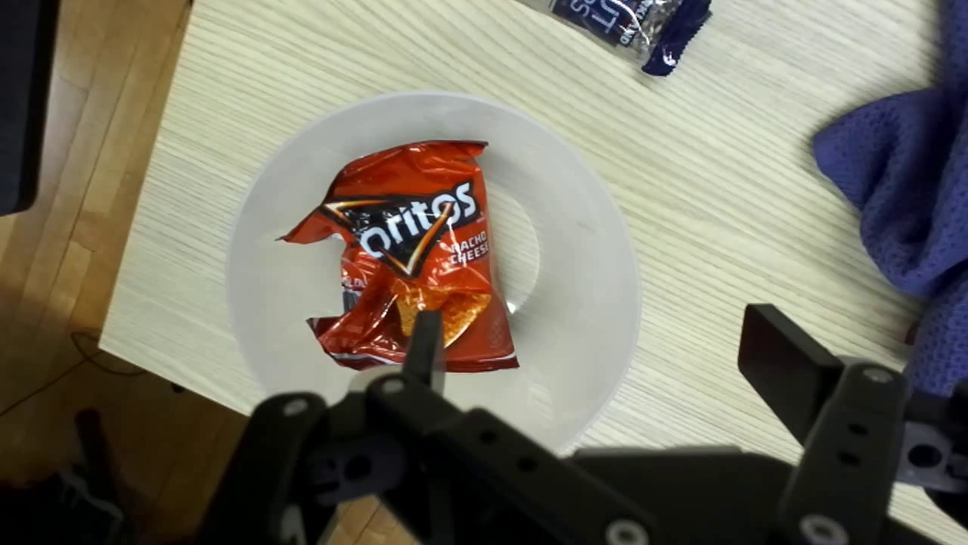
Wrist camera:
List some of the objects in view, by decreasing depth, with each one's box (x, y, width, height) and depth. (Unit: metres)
white plastic bowl: [226, 92, 415, 358]; 0.329 m
blue cloth towel: [814, 0, 154, 395]; 0.281 m
red Doritos chip bag: [283, 141, 235, 231]; 0.275 m

